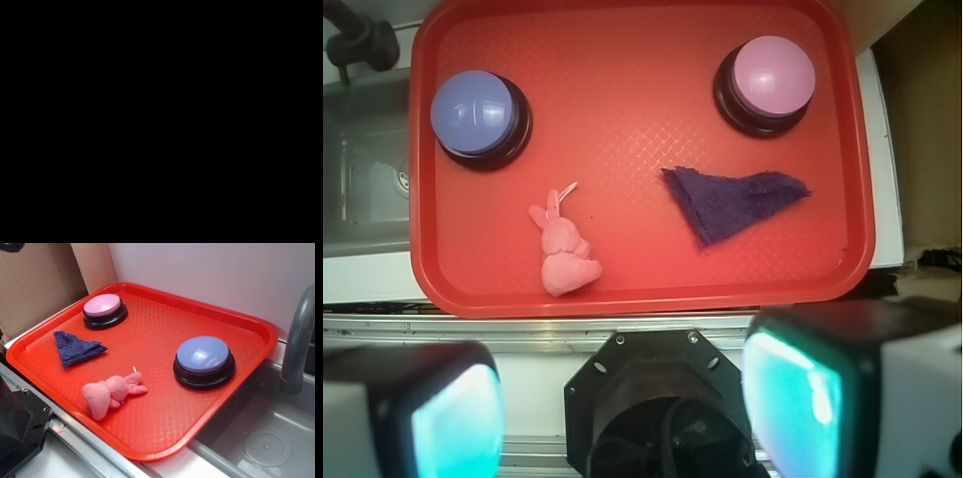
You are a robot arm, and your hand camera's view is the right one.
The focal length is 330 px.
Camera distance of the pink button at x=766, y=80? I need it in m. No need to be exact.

0.27 meters

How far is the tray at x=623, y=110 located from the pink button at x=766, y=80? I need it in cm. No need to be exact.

12 centimeters

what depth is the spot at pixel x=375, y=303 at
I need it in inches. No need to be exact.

11 inches

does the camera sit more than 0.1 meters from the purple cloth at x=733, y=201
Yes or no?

yes

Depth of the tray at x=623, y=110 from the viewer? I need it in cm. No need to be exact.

30 centimeters

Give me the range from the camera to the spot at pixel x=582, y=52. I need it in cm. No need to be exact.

30 centimeters

